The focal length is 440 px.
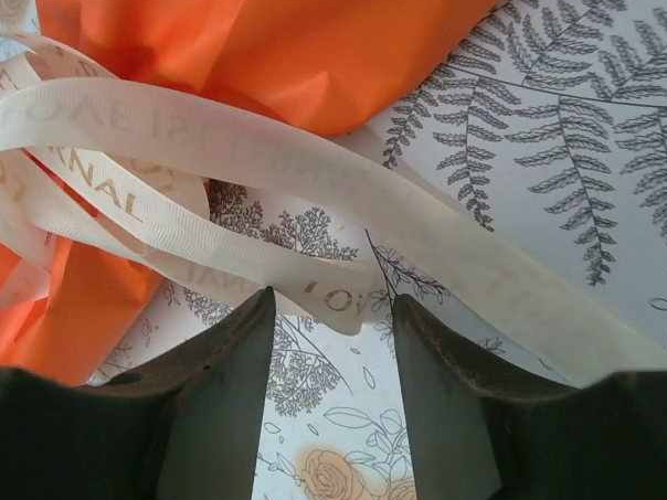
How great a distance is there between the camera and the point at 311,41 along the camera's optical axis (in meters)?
0.121

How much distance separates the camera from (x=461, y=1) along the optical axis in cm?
11.5

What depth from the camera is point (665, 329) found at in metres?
0.119

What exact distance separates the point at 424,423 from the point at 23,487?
78 mm

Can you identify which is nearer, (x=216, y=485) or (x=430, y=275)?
(x=216, y=485)

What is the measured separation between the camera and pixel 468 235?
14.3 cm

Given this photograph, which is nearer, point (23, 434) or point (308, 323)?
point (23, 434)

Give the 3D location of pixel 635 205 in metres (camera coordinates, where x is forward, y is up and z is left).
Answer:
(0.119, 0.012, -0.085)

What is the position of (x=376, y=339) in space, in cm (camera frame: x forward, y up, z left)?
(16.3, -3.4, -1.6)

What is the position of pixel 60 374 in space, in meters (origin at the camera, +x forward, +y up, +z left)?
(0.191, -0.055, 0.120)

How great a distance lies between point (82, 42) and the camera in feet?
0.459

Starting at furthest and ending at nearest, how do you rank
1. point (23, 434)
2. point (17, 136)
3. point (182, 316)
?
point (182, 316), point (17, 136), point (23, 434)

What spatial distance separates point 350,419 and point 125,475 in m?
0.128

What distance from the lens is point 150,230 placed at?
13.3cm

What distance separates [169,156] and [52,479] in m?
0.104

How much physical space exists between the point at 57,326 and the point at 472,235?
0.544 ft

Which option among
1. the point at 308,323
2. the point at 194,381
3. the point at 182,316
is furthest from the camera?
the point at 182,316

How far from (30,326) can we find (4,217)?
5.2cm

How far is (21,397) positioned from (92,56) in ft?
0.449

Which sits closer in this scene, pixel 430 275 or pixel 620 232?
pixel 620 232

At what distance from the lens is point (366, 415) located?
0.168 meters

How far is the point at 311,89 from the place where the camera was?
133 mm

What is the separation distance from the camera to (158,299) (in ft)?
0.730
